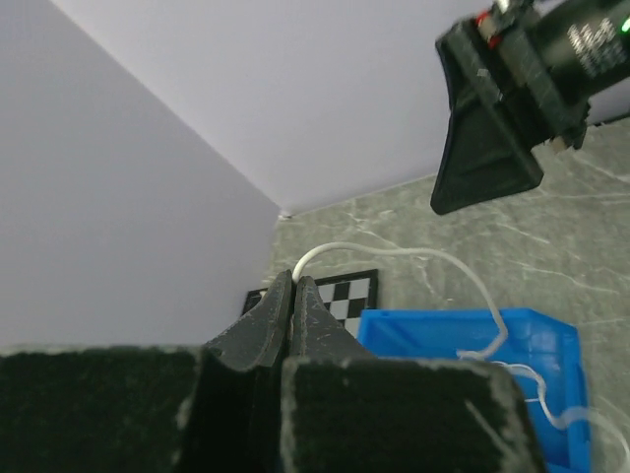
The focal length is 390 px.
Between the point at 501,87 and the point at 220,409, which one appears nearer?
the point at 220,409

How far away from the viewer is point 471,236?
61.0 centimetres

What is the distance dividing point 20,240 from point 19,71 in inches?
9.81

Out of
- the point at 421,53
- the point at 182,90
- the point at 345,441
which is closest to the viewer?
the point at 345,441

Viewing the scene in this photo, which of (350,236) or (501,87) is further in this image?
(350,236)

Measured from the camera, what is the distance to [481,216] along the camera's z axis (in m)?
0.618

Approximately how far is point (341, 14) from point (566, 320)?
51.0 cm

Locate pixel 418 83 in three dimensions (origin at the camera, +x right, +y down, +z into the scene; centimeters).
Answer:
(17.0, -25.1, 62.0)

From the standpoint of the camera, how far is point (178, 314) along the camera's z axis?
2.268 ft

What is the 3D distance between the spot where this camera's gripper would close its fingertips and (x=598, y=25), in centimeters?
20.2

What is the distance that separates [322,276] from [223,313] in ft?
0.695

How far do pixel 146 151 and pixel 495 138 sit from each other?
634 mm

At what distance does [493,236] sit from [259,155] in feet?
1.600

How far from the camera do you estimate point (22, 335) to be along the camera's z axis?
50.0 cm

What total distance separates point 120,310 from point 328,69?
1.682 feet

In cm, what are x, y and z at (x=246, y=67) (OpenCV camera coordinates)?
(-11.4, -29.1, 65.1)

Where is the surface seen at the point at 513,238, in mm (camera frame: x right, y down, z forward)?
(295, 0, 566)

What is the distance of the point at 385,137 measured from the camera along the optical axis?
72.3 cm

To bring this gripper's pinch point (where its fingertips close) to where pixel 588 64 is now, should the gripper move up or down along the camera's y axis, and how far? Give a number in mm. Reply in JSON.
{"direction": "up", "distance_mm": 111}

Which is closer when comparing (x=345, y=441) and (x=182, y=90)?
(x=345, y=441)

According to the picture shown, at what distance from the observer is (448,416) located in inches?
1.22

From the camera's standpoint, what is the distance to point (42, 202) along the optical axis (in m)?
0.548

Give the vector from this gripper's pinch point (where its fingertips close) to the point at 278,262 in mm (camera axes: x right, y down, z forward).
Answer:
(-74, 35, 718)

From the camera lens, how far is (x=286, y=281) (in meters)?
0.135

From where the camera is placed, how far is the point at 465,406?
3.1 centimetres

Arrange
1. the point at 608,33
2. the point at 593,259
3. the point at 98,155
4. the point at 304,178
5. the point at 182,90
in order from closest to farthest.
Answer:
the point at 608,33 < the point at 593,259 < the point at 98,155 < the point at 182,90 < the point at 304,178

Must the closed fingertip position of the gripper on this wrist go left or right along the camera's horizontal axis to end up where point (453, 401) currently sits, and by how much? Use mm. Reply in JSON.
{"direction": "right", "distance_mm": 17}
